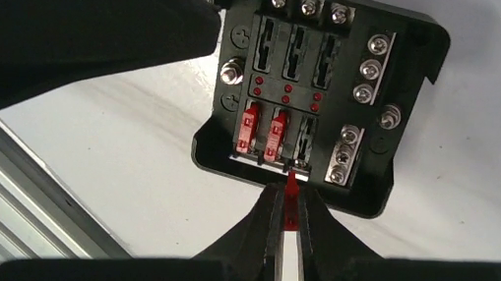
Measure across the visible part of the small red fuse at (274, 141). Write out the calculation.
Real size ≈ 2.3 cm
Opposite edges: (269, 161), (282, 111)
Size in pixels = √((282 - 269)² + (161 - 111)²) = 52 px
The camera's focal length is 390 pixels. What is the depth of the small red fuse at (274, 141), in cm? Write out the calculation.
Distance = focal length · real size / size in pixels = 390 · 2.3 / 52 = 17.2 cm
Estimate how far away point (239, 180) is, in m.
0.178
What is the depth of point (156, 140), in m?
0.221
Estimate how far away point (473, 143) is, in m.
0.186
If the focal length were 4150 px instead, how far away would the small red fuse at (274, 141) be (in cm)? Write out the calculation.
Distance = focal length · real size / size in pixels = 4150 · 2.3 / 52 = 183.6 cm
